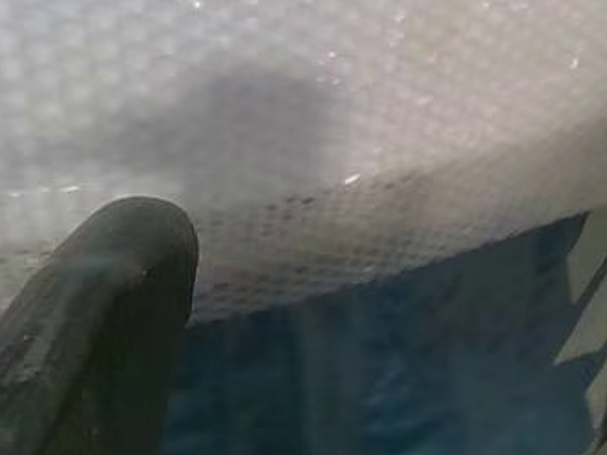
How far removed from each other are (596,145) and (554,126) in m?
0.043

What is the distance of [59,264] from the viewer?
7.9 centimetres

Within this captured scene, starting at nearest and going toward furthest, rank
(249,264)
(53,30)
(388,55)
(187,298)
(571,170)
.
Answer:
(187,298) < (53,30) < (388,55) < (249,264) < (571,170)

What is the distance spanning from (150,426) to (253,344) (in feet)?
0.876

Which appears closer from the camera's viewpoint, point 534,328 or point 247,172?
point 247,172

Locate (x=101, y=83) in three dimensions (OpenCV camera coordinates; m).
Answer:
(-0.060, -0.043, 0.225)

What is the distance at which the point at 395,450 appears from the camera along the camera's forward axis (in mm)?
427

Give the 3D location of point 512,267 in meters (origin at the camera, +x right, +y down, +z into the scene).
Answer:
(0.114, 0.022, 0.398)

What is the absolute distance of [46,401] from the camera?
6.5 cm

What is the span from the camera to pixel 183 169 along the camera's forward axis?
25.7 centimetres

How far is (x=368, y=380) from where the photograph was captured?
394mm

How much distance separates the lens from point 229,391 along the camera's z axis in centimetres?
36.1

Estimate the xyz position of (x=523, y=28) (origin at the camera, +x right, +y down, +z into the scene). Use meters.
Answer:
(0.085, -0.077, 0.275)

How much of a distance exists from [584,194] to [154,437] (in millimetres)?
348

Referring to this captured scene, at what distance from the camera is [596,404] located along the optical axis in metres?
0.506

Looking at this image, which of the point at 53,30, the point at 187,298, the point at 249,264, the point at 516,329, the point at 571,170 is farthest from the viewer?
the point at 516,329

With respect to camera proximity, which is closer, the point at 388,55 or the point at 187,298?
the point at 187,298

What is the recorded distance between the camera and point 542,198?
1.214 feet

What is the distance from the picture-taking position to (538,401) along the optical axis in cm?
47.4

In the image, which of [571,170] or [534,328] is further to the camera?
[534,328]

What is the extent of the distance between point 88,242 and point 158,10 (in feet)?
0.484
